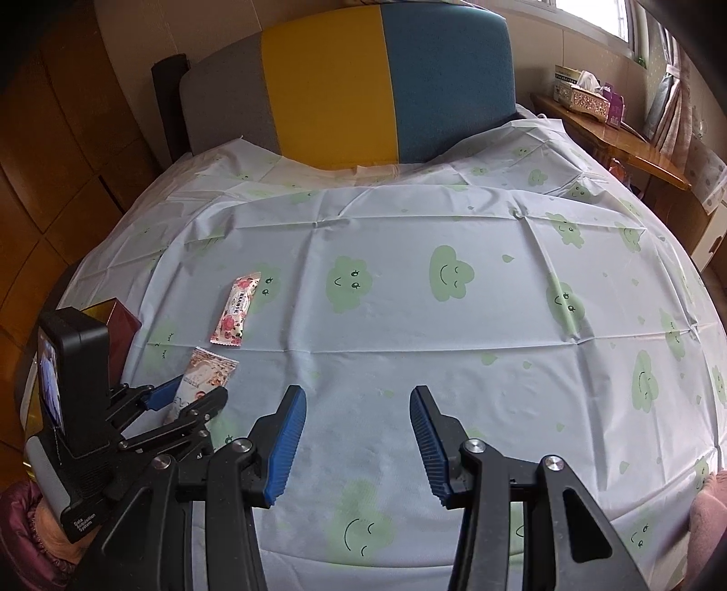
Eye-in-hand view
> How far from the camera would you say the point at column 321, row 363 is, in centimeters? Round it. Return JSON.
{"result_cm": 22}
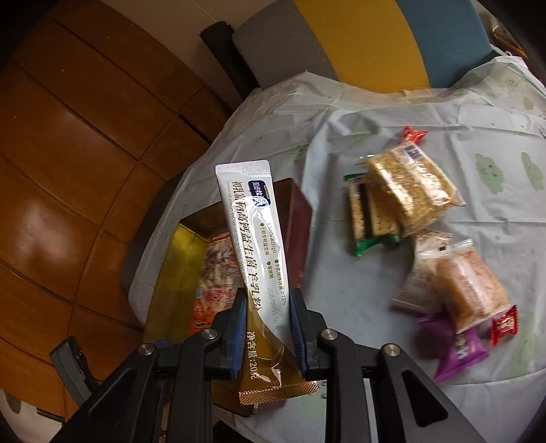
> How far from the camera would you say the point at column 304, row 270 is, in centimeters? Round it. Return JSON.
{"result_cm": 24}
